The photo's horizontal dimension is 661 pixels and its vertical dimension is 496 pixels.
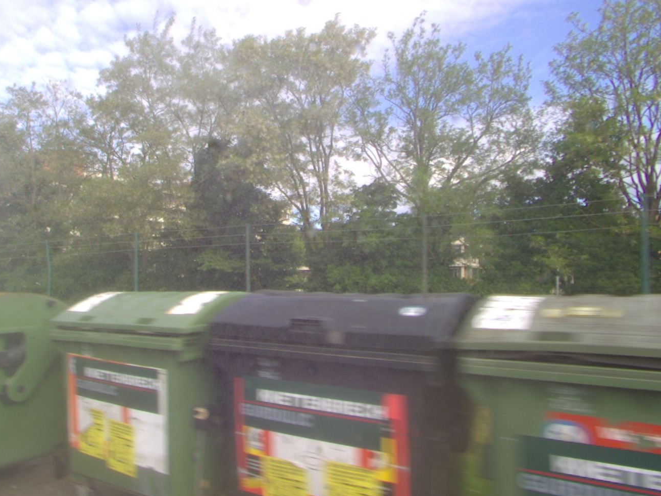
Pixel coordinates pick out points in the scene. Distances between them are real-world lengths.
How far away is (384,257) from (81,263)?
2023cm

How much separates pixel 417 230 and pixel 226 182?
9.81 metres

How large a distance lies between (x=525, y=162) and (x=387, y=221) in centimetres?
562

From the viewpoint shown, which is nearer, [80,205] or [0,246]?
[80,205]

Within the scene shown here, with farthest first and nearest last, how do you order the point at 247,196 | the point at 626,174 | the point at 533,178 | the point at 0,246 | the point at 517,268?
the point at 0,246 > the point at 247,196 > the point at 533,178 > the point at 517,268 > the point at 626,174

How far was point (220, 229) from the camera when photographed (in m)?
24.0

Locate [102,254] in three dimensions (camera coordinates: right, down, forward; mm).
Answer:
(-14590, 360, 30572)

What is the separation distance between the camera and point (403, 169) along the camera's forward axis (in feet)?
64.7

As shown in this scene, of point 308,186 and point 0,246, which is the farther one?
point 0,246

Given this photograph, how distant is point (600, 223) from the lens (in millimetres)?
18924

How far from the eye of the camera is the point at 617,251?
58.7 ft

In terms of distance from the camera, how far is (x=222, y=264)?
21.6m

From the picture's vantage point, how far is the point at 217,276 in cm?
2494

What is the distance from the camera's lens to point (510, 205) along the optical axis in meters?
23.0

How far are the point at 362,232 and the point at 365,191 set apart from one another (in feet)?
6.27

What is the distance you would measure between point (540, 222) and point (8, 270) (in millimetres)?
34624

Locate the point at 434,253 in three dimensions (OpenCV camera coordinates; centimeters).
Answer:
(423, 24, 2140)

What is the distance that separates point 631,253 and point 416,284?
6763mm

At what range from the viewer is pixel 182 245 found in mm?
23049

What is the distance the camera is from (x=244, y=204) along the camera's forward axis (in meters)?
23.5

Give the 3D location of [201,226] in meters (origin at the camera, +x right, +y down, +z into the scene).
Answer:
(-6.15, -1.00, 23.38)

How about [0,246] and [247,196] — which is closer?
[247,196]

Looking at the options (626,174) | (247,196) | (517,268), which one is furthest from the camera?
(247,196)
